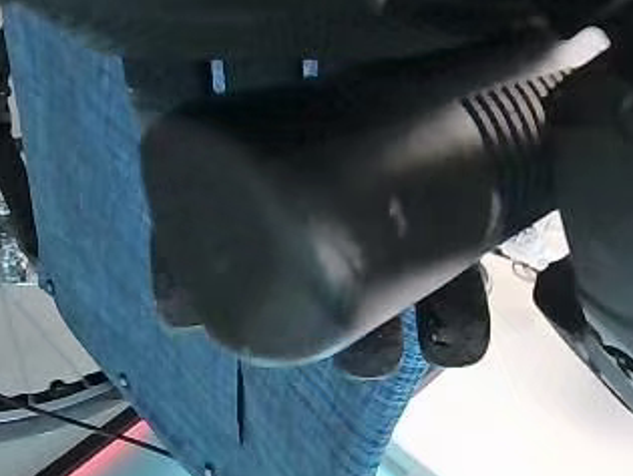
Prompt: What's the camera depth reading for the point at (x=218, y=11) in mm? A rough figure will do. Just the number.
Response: 63

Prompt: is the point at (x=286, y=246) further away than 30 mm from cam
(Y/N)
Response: Y

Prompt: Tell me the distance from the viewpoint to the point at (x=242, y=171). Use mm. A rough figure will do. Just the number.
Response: 69

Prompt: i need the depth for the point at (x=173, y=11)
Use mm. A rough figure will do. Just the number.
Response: 63

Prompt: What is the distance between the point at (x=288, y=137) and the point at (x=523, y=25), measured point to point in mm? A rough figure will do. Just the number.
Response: 29

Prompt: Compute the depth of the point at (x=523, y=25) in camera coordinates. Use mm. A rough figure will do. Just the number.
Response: 69

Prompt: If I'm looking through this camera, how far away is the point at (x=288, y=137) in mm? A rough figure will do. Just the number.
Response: 69

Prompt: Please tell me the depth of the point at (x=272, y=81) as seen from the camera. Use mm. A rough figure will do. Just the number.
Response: 81

